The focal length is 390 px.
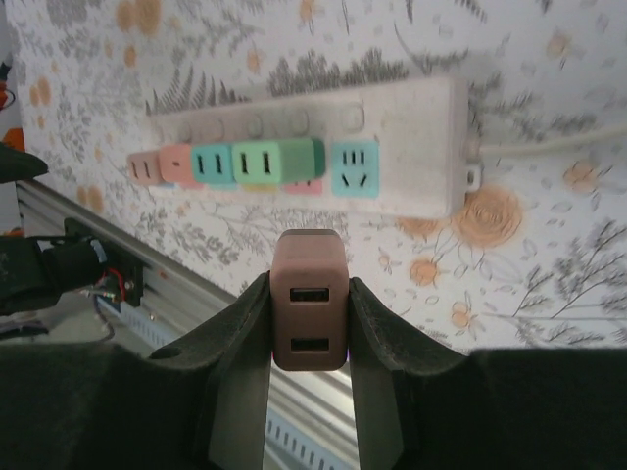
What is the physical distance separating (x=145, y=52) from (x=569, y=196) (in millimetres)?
397

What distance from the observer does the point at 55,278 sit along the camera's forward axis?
0.471 meters

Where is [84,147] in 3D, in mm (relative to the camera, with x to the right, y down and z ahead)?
(-309, -115, 512)

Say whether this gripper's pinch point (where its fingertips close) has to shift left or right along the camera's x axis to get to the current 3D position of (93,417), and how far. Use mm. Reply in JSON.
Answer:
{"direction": "left", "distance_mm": 16}

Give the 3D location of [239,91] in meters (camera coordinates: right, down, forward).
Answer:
(-0.064, -0.120, 0.325)

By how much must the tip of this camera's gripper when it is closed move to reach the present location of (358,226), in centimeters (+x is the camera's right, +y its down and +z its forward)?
(3.3, -2.4, 13.5)

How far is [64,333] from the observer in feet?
2.376

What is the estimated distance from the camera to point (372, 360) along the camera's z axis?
6.7cm

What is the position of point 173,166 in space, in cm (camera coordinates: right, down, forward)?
(-10.4, -4.9, 28.2)

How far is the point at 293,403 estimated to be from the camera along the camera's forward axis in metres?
0.372

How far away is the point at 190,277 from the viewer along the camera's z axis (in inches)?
16.94

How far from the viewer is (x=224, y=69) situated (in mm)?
330

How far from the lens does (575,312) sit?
0.697ft

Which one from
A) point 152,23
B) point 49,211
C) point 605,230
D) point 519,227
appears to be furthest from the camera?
point 49,211

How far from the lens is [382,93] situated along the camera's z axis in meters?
0.219

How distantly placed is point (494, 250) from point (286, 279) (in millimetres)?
160

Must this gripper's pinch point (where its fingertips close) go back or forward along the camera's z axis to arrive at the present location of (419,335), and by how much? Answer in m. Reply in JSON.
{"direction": "back", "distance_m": 0.062}

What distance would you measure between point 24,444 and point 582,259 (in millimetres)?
241

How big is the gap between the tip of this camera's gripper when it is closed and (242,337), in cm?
6.6

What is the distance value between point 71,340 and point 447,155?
76.3 centimetres

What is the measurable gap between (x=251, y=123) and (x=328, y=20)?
8.9 centimetres

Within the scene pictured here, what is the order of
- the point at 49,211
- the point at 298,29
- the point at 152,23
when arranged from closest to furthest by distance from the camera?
the point at 298,29 → the point at 152,23 → the point at 49,211

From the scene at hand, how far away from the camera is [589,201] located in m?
0.198

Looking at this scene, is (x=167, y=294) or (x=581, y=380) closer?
(x=581, y=380)

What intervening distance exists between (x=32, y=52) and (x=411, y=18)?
1.872ft

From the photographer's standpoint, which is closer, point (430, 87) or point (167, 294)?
point (430, 87)

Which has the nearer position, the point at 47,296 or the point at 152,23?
the point at 152,23
